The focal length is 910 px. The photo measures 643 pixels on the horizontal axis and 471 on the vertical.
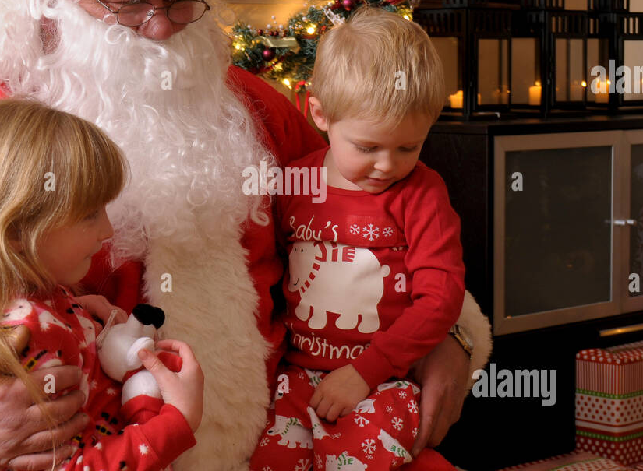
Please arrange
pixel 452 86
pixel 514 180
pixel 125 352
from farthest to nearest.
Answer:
pixel 452 86, pixel 514 180, pixel 125 352

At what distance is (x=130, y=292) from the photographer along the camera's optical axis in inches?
63.6

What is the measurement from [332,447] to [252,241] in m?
0.44

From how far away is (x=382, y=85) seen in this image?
1.62 metres

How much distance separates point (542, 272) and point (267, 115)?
5.09 feet

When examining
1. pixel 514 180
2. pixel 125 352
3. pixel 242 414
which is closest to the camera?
pixel 125 352

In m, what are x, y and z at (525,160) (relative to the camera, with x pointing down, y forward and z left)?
(-0.25, 3.08, -0.69)

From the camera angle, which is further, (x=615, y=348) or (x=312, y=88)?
(x=615, y=348)

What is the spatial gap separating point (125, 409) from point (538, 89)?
2787mm

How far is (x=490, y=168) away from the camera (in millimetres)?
2951

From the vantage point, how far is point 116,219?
160cm

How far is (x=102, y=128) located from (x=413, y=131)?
22.8 inches

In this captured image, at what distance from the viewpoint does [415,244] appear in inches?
68.1

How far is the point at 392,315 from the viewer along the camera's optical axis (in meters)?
1.75

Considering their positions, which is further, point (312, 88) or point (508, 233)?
point (508, 233)

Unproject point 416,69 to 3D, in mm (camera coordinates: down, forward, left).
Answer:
(-298, 1633, -170)

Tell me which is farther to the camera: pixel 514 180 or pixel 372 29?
pixel 514 180

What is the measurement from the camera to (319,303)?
69.8 inches

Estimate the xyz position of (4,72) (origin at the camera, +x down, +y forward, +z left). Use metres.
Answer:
(-0.30, 1.66, 0.59)

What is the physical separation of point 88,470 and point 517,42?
3189 millimetres

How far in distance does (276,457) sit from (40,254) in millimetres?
648

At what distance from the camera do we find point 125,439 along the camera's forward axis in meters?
1.26

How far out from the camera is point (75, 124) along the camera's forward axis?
1285mm
